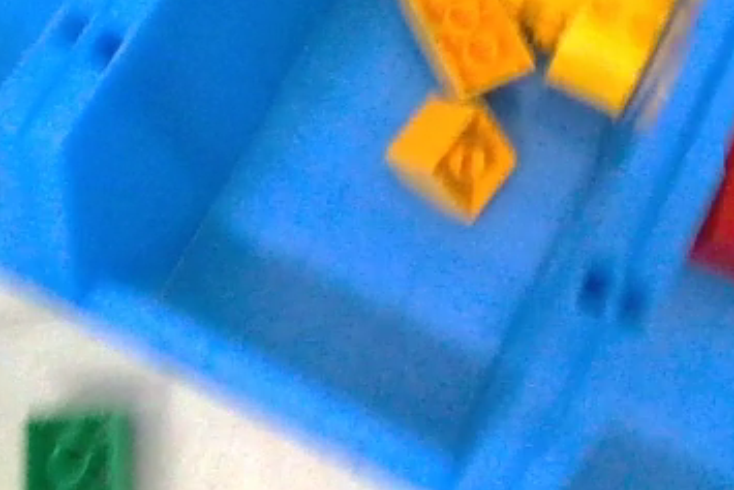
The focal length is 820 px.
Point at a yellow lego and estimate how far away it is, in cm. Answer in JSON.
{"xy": [470, 36], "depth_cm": 31.3}
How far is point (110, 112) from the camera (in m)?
0.222
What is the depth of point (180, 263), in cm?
31.2
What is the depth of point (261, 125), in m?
0.325
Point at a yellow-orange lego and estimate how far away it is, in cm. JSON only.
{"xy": [606, 46], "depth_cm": 29.6}
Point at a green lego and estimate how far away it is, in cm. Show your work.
Position in the image: (79, 451)
Edge pixels: (25, 486), (133, 486)
Size in pixels = 133 − 25 = 108 px
True size ≈ 3.5 cm
Distance = focal length × true size / size in pixels = 820 × 3.5 / 108 = 26.6 cm
